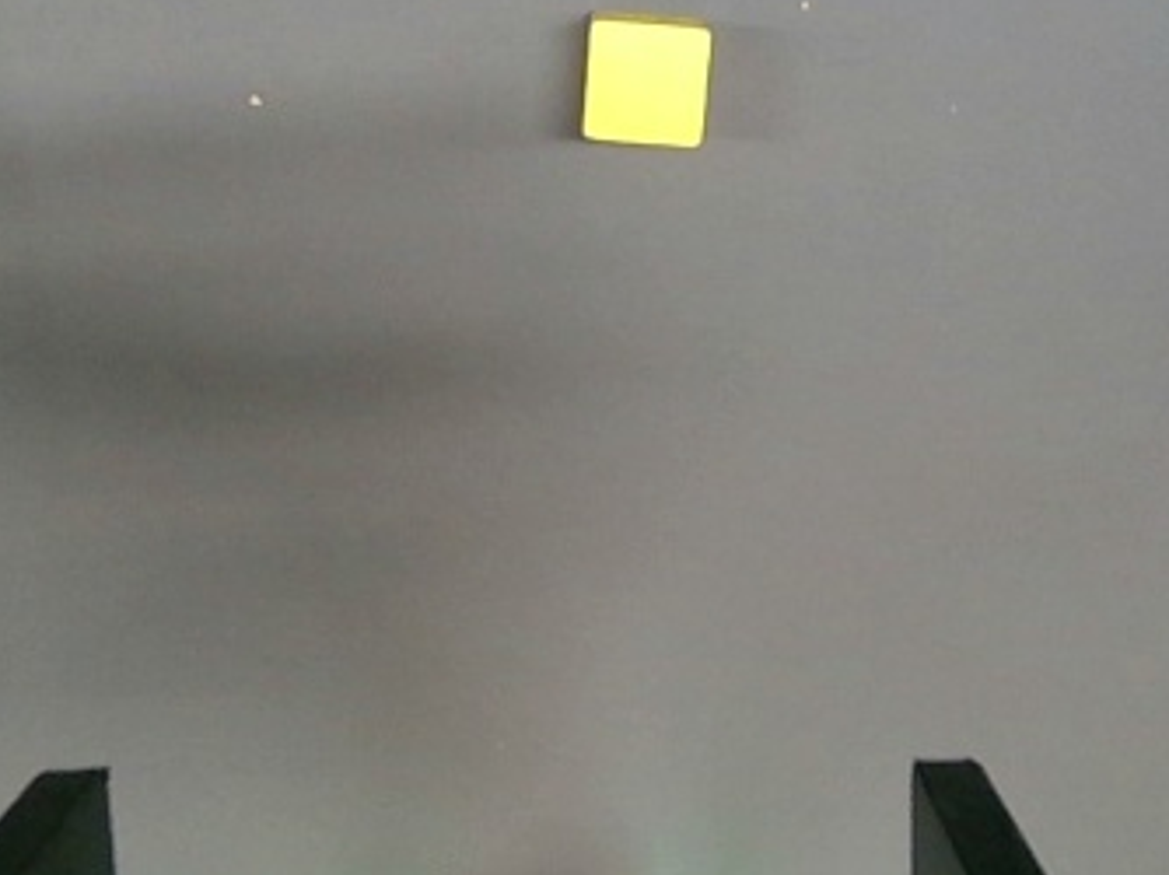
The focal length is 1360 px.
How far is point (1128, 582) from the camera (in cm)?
68.1
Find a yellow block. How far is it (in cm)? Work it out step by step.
Pixel: (645, 61)
Endpoints: (643, 145), (652, 16)
Apparent size = √((652 - 643)² + (145 - 16)²) = 129 px
Physical size ≈ 5.3 cm
Distance from the camera = focal length · physical size / apparent size = 1360 · 5.3 / 129 = 55.9 cm
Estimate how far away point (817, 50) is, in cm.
60.6
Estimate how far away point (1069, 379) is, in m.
0.650
